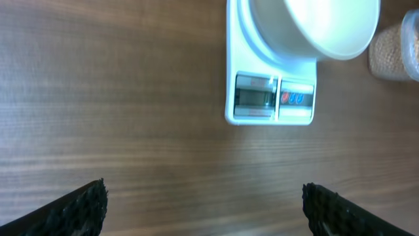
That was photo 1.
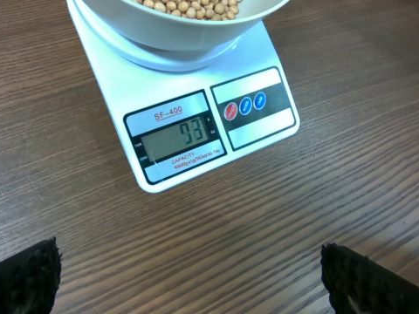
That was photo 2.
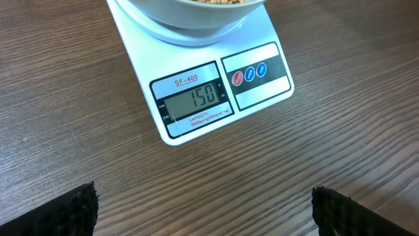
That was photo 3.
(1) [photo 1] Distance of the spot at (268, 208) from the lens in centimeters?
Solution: roughly 29.9 centimetres
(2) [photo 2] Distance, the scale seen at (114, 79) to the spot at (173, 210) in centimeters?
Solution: roughly 10.9 centimetres
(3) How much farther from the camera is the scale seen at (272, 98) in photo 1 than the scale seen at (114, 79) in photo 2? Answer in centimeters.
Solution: 8.3 centimetres
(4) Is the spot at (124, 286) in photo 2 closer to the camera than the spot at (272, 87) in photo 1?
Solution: yes
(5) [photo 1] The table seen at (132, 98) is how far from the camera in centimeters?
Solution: roughly 22.6 centimetres
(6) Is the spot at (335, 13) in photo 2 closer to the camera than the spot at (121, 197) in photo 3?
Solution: no
